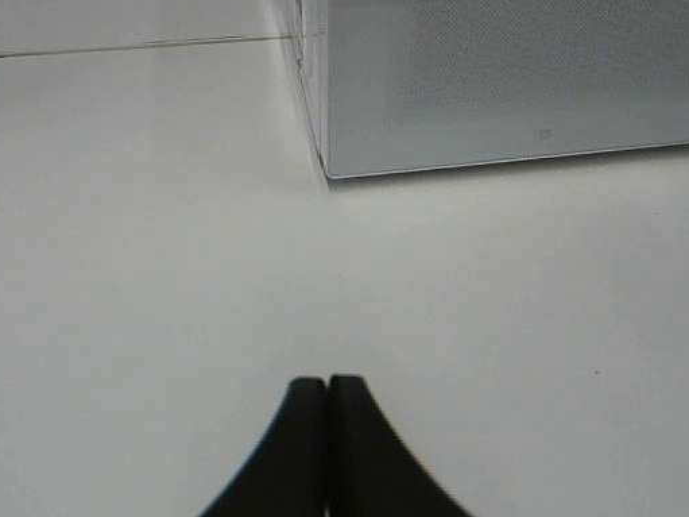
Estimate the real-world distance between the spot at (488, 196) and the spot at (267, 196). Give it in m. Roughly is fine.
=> 0.18 m
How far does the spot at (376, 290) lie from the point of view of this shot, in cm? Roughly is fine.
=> 47 cm
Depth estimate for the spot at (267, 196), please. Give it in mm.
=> 531 mm
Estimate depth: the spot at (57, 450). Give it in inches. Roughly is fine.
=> 15 in
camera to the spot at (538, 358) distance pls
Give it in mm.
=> 435 mm
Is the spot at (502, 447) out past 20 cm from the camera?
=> yep
